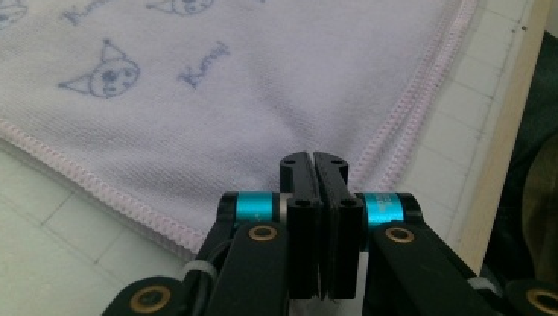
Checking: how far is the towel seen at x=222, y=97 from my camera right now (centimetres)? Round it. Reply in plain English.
I'd say 14 centimeters.
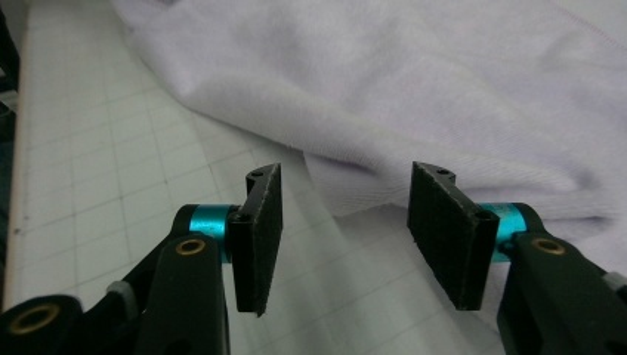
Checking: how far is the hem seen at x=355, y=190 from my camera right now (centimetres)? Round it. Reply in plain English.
I'd say 17 centimeters.
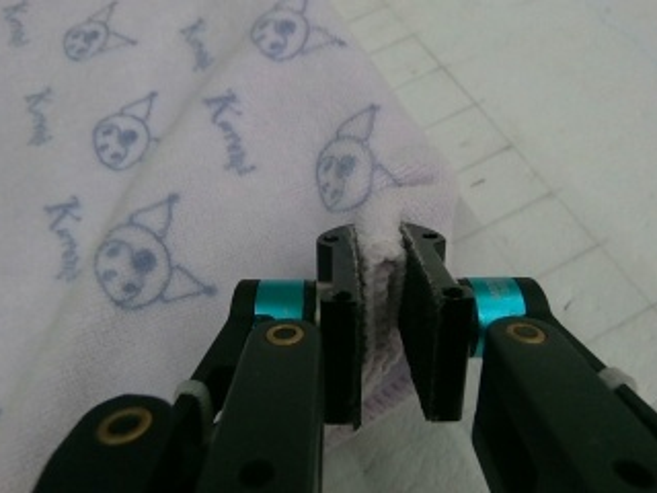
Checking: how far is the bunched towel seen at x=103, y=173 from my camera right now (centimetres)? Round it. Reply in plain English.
I'd say 15 centimeters.
